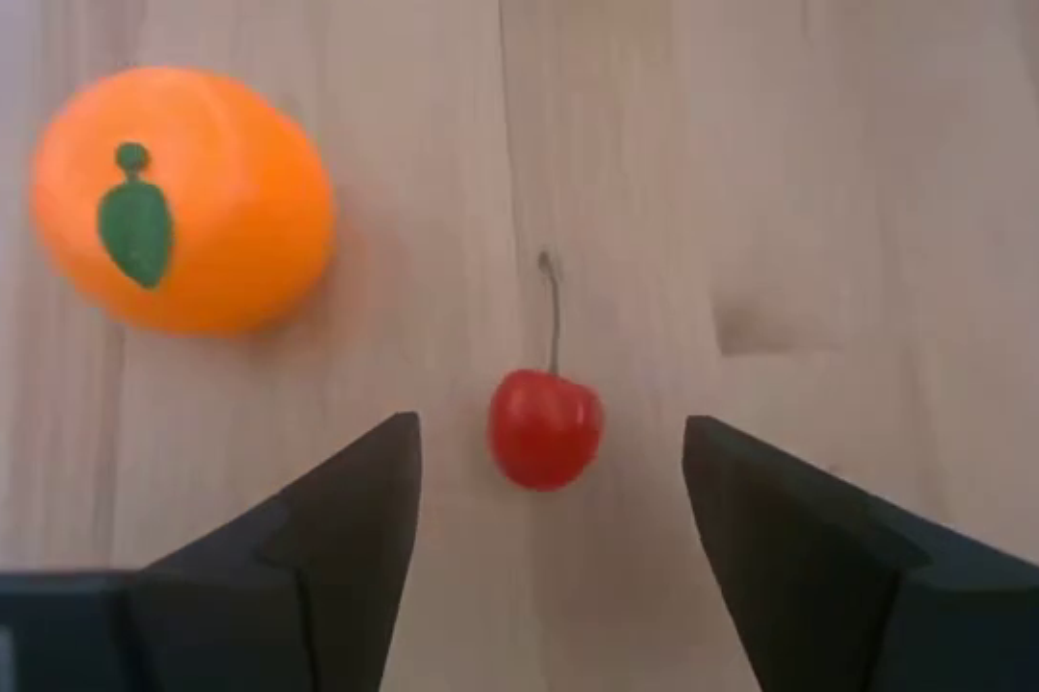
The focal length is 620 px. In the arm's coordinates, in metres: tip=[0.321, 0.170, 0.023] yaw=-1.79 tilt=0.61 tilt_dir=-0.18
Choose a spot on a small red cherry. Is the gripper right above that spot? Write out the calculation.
Small red cherry: pixel (545, 427)
Where the gripper would land: (559, 451)
Error right in the picture ~ -0.003 m
Error up in the picture ~ 0.004 m
Picture right, in the arm's axes = (cos(yaw), sin(yaw)) = (cos(-1.79), sin(-1.79)) = (-0.217, -0.976)
Picture up, in the arm's axes = (-sin(yaw), cos(yaw)) = (0.976, -0.217)
Move = error right * picture right + error up * picture up = -0.003 * (-0.217, -0.976) + 0.004 * (0.976, -0.217) = (0.005, 0.002) m
Goal = tip + move = (0.321, 0.170) + (0.005, 0.002) = (0.326, 0.172) m
Distance to move = sqrt(0.005**2 + 0.002**2) = 0.005 m
Lined up (within 0.02 m)? 0.005 < 0.02, so yes
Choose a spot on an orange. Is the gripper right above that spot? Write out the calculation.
Orange: pixel (183, 200)
Where the gripper would land: (559, 451)
Error right in the picture ~ -0.066 m
Error up in the picture ~ 0.041 m
Picture right, in the arm's axes = (cos(yaw), sin(yaw)) = (cos(-1.79), sin(-1.79)) = (-0.217, -0.976)
Picture up, in the arm's axes = (-sin(yaw), cos(yaw)) = (0.976, -0.217)
Move = error right * picture right + error up * picture up = -0.066 * (-0.217, -0.976) + 0.041 * (0.976, -0.217) = (0.054, 0.056) m
Goal = tip + move = (0.321, 0.170) + (0.054, 0.056) = (0.375, 0.226) m
Distance to move = sqrt(0.054**2 + 0.056**2) = 0.078 m
Lined up (within 0.02 m)? 0.078 >= 0.02, so no
